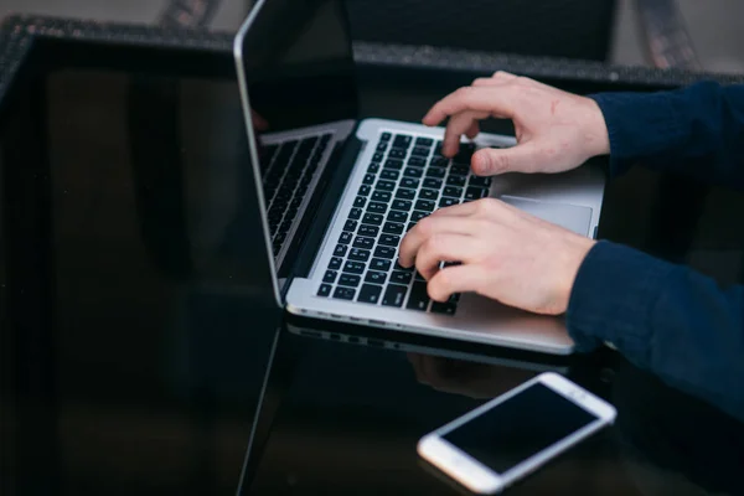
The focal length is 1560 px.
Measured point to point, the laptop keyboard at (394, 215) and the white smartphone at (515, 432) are 29 cm apart.
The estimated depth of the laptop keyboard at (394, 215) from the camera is 132 cm.
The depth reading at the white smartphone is 109 cm.
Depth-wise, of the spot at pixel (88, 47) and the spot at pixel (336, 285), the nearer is the spot at pixel (336, 285).
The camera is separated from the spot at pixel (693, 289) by 113 cm.
